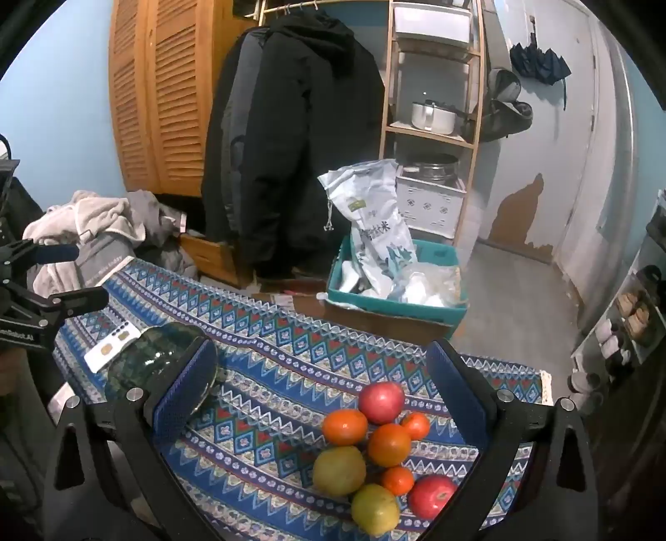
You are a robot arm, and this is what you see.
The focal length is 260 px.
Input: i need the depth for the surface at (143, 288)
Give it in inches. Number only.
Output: 22
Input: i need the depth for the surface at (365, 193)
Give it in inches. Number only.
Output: 25
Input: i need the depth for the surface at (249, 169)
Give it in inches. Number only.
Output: 24
